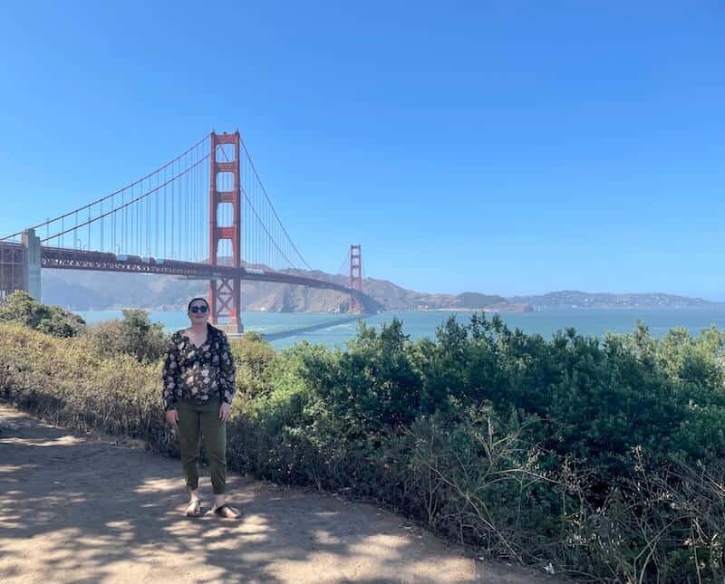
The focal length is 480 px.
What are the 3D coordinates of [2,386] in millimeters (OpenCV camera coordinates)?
(-4861, 1272, 6531)

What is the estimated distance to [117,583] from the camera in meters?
2.21

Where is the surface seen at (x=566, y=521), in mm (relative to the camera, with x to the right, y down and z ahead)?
(1097, 1231, 2598)

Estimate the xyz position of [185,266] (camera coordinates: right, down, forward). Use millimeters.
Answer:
(-10336, -1480, 28234)

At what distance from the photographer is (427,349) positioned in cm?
406

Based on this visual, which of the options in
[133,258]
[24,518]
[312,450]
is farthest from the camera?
[133,258]

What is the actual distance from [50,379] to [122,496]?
11.6 feet

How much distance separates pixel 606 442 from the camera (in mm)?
3188

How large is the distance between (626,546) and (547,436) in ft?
2.85

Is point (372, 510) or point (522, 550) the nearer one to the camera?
point (522, 550)

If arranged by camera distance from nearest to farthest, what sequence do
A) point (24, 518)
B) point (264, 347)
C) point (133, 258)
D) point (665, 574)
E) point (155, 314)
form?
point (665, 574), point (24, 518), point (264, 347), point (133, 258), point (155, 314)

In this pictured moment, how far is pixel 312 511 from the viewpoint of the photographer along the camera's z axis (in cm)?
311

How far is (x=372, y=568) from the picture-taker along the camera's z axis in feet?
8.00

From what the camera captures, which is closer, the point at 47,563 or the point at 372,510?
the point at 47,563

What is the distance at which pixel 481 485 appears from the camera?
8.79 ft

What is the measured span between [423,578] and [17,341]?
25.4 feet

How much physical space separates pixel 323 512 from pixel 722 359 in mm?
3787

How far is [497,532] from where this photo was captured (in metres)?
2.58

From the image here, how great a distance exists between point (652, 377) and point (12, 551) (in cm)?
401

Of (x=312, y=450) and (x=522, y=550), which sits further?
(x=312, y=450)

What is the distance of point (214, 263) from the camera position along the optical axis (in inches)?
1321

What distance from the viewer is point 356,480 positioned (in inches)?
133

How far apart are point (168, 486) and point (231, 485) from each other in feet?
1.48
